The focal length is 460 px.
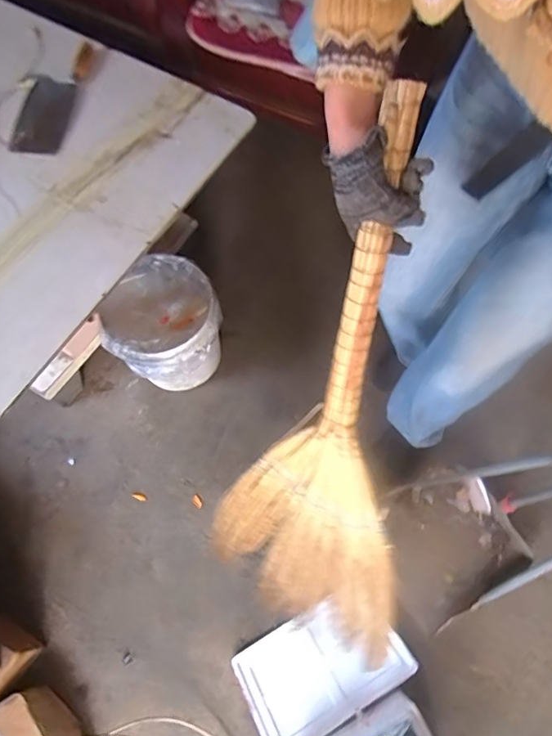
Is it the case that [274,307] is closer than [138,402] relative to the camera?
No

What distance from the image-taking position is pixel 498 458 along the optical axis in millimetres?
1181

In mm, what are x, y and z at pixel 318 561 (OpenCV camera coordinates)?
(74, 335, 763)

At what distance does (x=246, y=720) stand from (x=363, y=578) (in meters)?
0.47

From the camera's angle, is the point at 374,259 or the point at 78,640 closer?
the point at 374,259

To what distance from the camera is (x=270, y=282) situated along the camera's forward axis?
1.41 metres

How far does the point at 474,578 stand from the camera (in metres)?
0.98

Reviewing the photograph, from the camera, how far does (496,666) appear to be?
0.93 metres

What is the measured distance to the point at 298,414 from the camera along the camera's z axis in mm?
1214

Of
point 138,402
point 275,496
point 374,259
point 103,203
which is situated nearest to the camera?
point 374,259

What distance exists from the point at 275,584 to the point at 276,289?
0.87 m

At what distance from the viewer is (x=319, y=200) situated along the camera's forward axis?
1.46 meters

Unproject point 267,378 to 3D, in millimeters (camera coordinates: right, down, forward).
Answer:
(-22, 33, 1290)

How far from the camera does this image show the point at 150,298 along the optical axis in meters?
1.09

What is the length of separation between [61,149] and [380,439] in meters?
0.89

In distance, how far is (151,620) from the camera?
3.168 feet

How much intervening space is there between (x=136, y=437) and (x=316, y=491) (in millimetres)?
595

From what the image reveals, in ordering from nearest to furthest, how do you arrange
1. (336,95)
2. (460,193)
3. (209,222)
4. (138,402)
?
(336,95), (460,193), (138,402), (209,222)

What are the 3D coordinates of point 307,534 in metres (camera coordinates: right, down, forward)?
(0.053, 0.285, 0.758)

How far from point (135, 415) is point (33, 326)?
1.442 feet

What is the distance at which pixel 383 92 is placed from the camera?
1.554ft

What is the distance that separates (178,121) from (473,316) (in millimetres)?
731

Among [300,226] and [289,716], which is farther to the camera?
[300,226]
